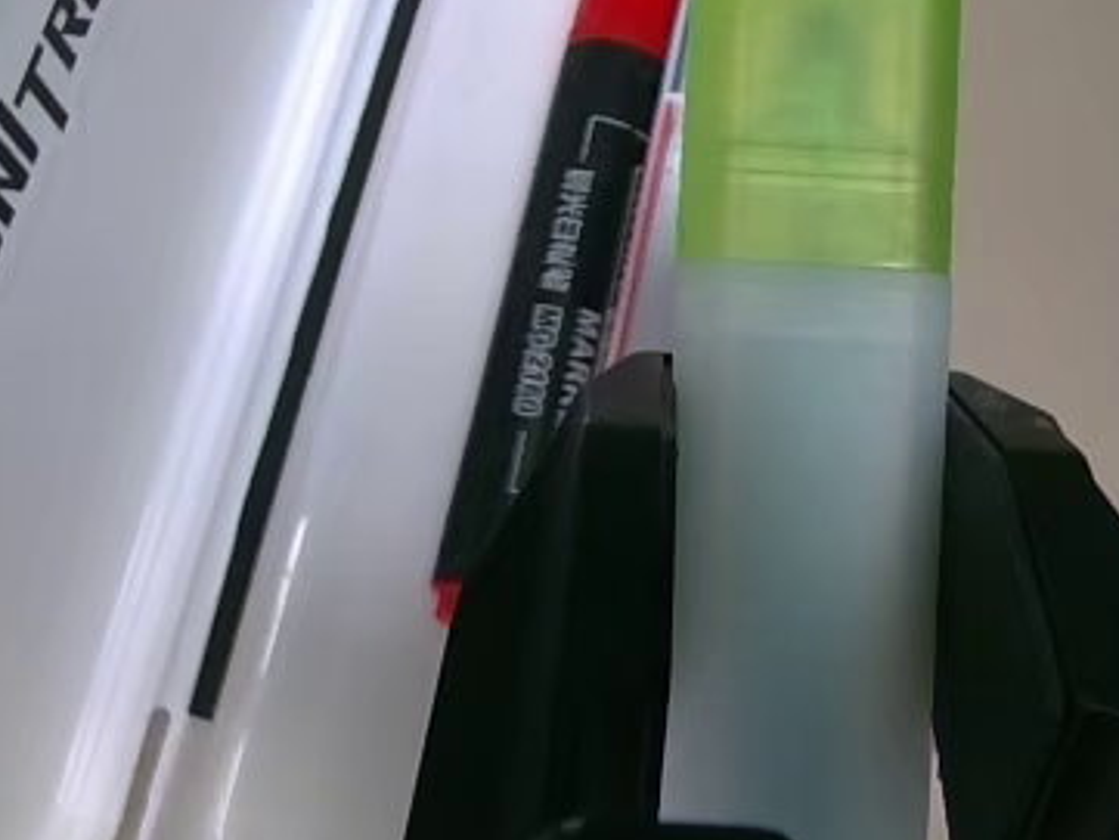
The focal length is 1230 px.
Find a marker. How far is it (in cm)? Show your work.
Position in the image: (547, 339)
Edges: (516, 251), (615, 276)
Span in the image = √((615 - 516)² + (276 - 251)²) = 102 px
Actual span ≈ 1.6 cm
Depth = focal length · actual span / span in the image = 1230 · 1.6 / 102 = 19.3 cm
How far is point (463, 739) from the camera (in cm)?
7.4
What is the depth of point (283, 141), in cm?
18.8
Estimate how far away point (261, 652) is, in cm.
17.7
